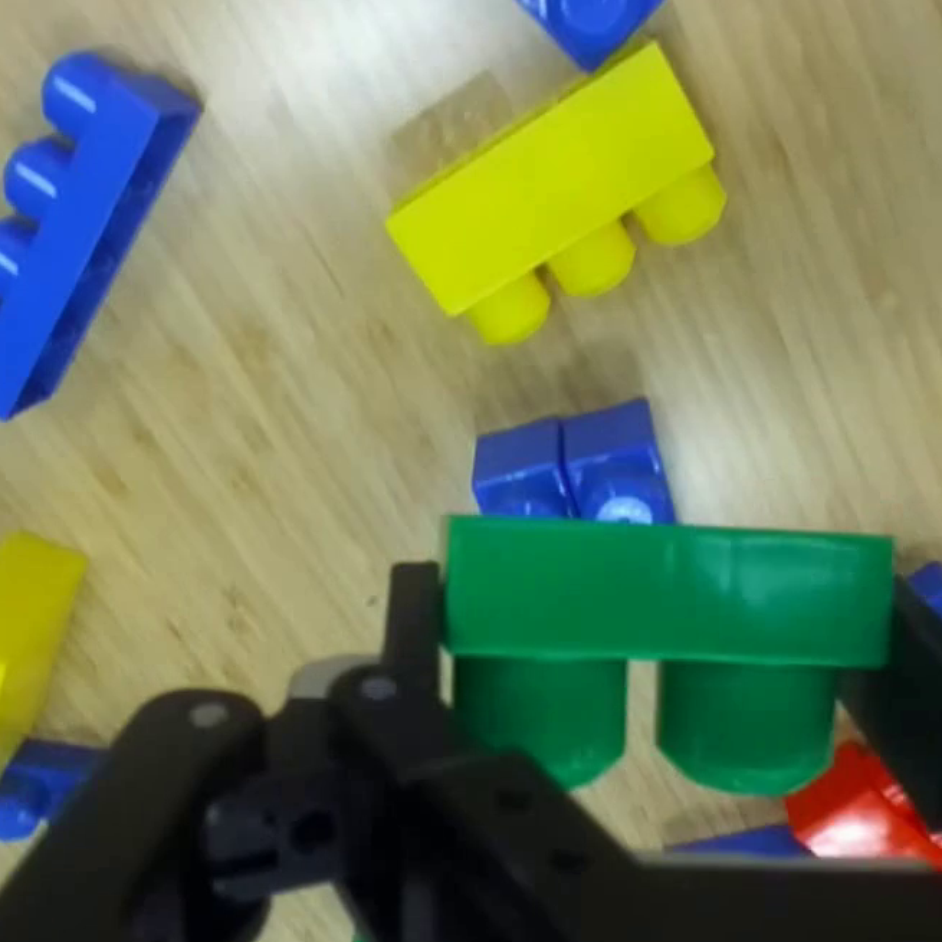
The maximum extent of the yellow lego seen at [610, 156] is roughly 0.094 m.
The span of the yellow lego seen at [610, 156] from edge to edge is 0.058 m.
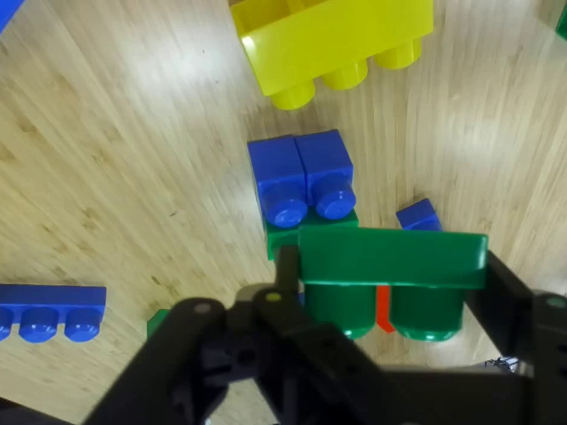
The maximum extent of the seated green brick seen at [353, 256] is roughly 0.062 m.
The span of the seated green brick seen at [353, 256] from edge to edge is 0.018 m.
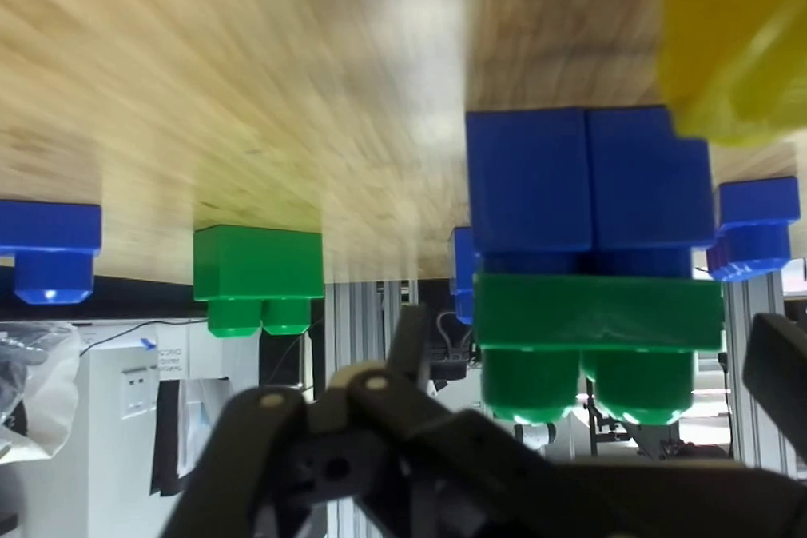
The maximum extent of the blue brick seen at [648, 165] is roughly 0.042 m.
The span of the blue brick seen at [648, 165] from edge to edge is 0.028 m.
